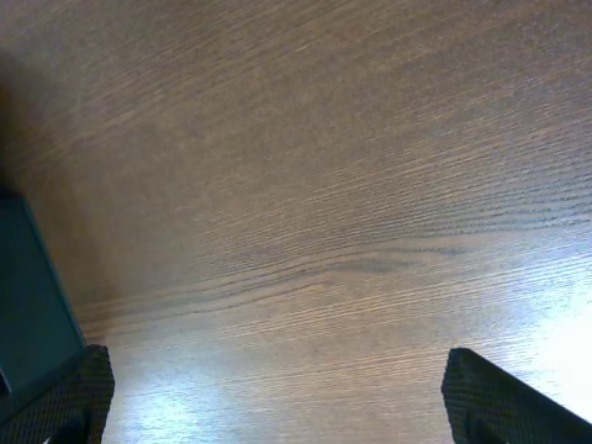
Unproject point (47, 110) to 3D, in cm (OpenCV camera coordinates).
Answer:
(-21.7, -9.7, 33.7)

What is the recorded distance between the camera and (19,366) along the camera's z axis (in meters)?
0.323

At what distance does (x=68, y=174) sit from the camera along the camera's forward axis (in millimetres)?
348

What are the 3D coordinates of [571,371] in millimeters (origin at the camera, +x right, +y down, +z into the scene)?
(192, 105, 287)

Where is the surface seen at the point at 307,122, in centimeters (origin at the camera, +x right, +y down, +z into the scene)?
(0.8, -7.1, 28.7)

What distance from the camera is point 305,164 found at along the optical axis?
0.967 ft

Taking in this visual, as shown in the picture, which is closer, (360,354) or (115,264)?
(360,354)

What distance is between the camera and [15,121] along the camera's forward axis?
34.8 cm

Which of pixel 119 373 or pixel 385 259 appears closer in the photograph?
pixel 385 259

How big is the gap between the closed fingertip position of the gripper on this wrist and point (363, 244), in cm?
21.2

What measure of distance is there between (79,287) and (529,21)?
0.417 m

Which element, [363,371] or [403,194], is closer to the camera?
[403,194]

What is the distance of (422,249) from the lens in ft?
0.951

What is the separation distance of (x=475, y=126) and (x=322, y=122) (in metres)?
0.100

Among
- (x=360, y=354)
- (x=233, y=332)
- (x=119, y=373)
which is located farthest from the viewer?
(x=119, y=373)

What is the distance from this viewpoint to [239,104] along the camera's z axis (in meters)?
0.295

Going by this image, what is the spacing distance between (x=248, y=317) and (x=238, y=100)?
177mm

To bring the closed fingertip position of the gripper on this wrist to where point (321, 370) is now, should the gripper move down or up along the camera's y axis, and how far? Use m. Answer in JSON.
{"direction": "down", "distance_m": 0.090}

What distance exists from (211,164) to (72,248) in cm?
17.1

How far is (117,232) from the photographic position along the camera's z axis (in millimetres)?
351

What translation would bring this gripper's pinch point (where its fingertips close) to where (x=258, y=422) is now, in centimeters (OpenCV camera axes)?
(-3.0, 15.0, 27.2)

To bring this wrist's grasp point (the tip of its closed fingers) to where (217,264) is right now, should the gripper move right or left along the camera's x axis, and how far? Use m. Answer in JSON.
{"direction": "left", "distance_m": 0.061}

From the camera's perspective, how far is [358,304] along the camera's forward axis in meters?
0.313

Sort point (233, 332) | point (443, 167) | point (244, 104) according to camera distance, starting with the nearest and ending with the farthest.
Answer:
point (443, 167) < point (244, 104) < point (233, 332)

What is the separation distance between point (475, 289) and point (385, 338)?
0.251 feet

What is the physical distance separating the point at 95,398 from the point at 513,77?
10.76 inches

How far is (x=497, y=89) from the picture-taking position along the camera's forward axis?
253 millimetres
